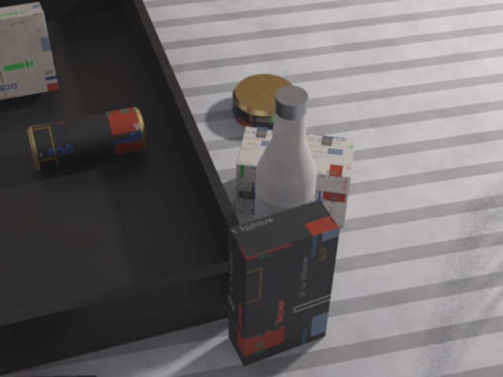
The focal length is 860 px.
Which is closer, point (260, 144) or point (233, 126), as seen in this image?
point (260, 144)

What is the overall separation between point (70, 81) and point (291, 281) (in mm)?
522

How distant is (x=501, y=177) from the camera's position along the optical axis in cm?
105.1

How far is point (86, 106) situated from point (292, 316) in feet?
1.492

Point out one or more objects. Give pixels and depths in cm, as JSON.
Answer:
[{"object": "box", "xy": [280, 280], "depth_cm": 77.8}]

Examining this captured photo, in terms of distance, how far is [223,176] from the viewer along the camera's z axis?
3.418 feet

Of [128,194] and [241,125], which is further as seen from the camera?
[241,125]

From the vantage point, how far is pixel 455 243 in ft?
3.191

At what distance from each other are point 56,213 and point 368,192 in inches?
14.42

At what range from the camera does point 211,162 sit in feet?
3.115

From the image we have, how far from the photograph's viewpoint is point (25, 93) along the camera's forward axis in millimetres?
1103

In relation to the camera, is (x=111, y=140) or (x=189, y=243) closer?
(x=189, y=243)

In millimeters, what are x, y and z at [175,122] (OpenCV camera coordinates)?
(-93, -80, 1056)

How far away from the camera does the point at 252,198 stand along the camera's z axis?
3.206ft

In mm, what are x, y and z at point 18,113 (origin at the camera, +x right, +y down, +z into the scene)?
(-300, -97, 1113)

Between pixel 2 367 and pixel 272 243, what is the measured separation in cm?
29.8

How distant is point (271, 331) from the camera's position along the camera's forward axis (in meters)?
0.828

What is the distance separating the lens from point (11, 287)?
2.987 feet
